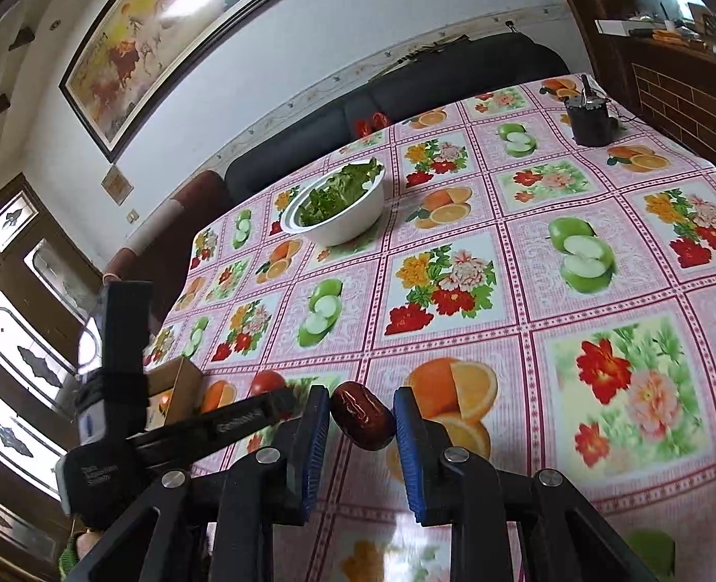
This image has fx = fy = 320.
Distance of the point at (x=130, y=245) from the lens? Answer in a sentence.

The distance between the lens and the point at (x=130, y=245) is 1.24m.

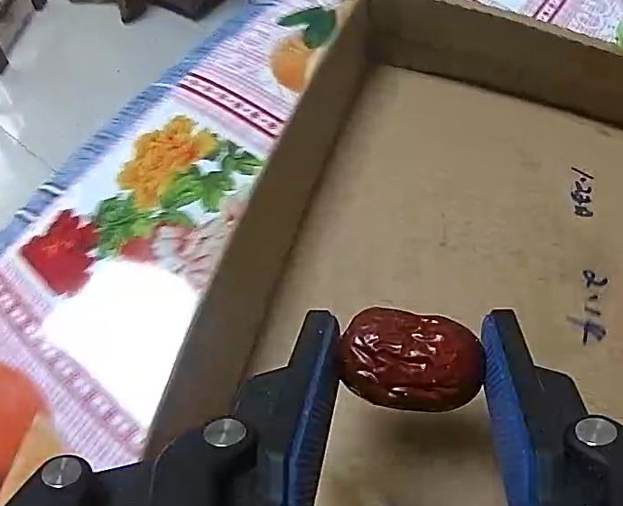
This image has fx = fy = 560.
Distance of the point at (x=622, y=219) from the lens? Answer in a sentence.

The distance between the lens and the point at (x=622, y=219) is 0.19m.

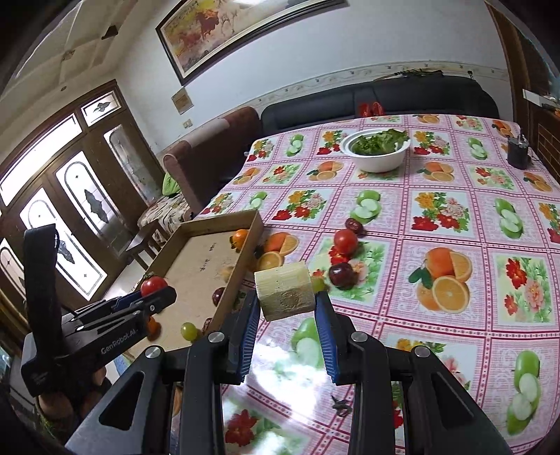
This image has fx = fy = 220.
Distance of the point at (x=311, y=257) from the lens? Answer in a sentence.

The distance between the lens and the point at (x=311, y=257) is 0.29m.

